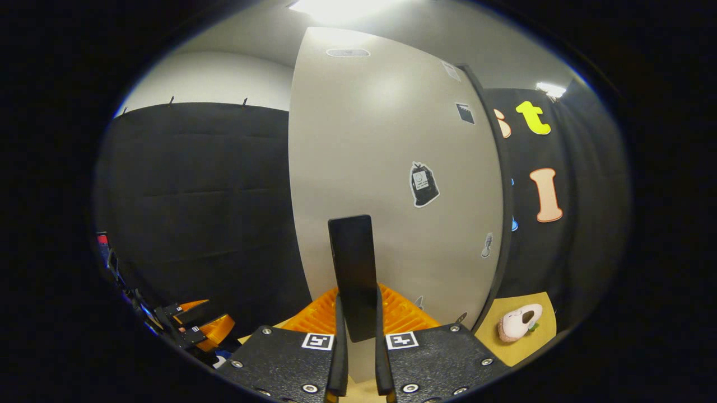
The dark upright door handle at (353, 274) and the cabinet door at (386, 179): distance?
roughly 103 mm
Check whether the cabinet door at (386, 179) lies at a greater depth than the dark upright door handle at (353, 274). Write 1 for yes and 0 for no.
1
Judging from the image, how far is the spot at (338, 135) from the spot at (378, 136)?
Roughly 41 mm in a straight line.
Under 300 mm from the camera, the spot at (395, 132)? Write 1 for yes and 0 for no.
1
